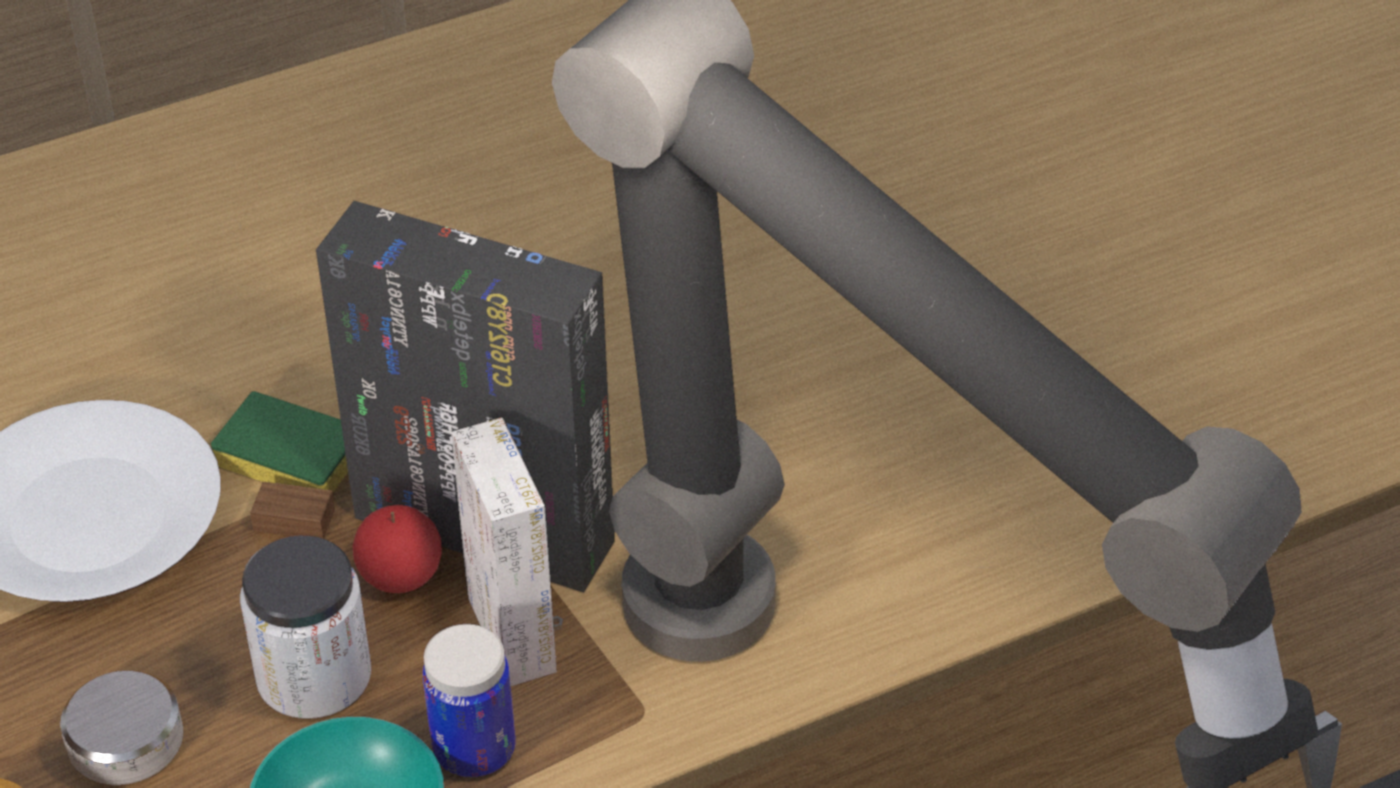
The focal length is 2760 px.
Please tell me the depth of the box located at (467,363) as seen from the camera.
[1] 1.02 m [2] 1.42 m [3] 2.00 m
[3] 2.00 m
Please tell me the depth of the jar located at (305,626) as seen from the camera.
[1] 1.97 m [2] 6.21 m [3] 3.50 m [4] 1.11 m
[1] 1.97 m
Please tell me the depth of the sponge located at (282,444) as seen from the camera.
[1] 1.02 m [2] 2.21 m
[2] 2.21 m
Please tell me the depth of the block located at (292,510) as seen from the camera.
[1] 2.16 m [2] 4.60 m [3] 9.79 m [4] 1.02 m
[1] 2.16 m
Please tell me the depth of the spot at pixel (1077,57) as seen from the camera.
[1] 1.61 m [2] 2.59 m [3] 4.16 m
[2] 2.59 m
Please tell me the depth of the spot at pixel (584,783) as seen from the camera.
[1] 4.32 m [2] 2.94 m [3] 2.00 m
[3] 2.00 m
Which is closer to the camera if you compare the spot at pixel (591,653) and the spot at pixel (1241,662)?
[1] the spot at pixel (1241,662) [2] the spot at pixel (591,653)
[1] the spot at pixel (1241,662)
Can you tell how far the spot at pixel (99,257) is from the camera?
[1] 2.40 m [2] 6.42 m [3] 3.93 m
[1] 2.40 m
